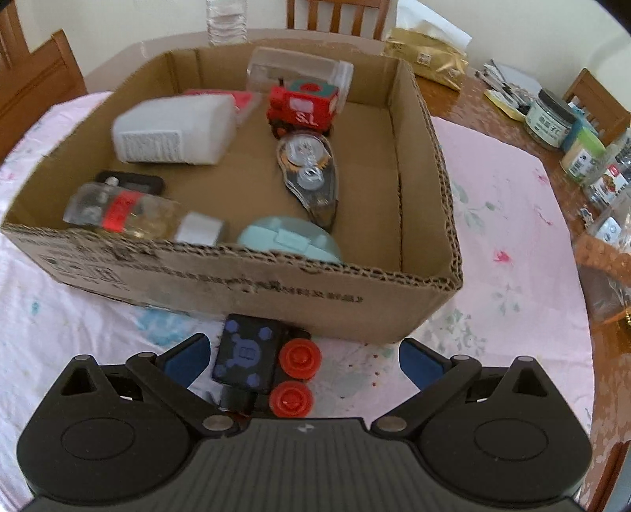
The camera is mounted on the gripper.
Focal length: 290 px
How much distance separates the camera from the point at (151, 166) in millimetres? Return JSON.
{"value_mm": 204}
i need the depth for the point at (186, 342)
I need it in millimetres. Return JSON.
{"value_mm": 115}
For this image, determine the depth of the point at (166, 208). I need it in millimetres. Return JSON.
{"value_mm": 134}
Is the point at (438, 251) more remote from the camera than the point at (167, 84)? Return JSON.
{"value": false}
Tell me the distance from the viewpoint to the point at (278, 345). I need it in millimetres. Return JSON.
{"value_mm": 135}
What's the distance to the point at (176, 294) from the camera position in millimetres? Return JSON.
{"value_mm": 133}
